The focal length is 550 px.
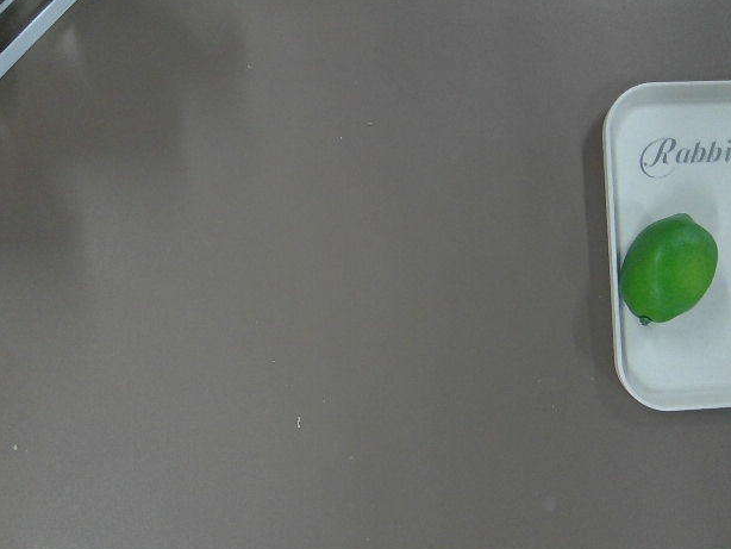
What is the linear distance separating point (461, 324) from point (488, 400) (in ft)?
0.179

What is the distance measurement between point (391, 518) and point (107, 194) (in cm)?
28.7

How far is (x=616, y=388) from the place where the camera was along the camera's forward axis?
379 millimetres

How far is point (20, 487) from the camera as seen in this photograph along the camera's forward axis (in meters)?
0.360

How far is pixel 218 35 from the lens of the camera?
37.3 centimetres

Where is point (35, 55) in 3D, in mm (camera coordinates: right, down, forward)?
(-221, -147, 367)

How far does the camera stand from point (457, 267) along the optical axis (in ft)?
1.236

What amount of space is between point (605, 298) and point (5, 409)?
408mm

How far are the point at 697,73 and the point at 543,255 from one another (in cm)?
16.9

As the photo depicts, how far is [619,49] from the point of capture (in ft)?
1.265

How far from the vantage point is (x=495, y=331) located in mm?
377

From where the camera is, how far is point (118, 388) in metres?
0.364

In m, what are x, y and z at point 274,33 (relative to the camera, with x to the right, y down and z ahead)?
(-0.062, -0.163, 0.375)

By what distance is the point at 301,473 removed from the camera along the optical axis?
0.368 metres

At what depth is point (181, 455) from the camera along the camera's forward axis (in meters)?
0.365

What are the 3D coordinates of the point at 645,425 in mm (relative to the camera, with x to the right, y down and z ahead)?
(192, 103, 380)

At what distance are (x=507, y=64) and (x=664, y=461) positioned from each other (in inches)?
11.52

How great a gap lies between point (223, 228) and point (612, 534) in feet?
1.100
